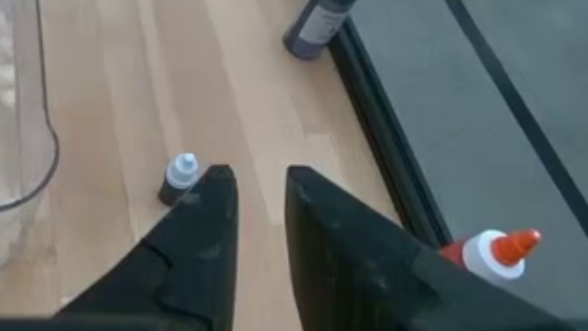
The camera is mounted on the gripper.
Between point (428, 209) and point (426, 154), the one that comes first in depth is point (428, 209).
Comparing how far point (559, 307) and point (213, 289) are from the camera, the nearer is point (213, 289).
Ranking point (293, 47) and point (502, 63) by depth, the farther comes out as point (502, 63).
